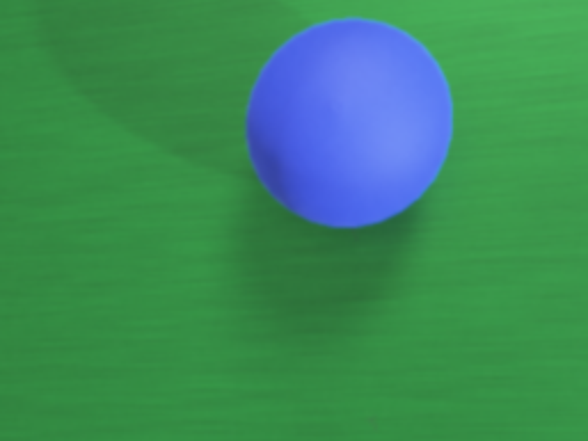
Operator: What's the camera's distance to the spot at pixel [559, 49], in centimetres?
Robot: 23.0 centimetres
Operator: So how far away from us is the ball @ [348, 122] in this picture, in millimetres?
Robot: 192 millimetres
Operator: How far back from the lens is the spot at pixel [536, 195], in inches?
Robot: 9.0 inches
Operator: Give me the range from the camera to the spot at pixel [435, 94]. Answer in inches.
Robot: 7.9 inches
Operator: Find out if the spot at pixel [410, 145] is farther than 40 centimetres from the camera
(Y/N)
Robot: N
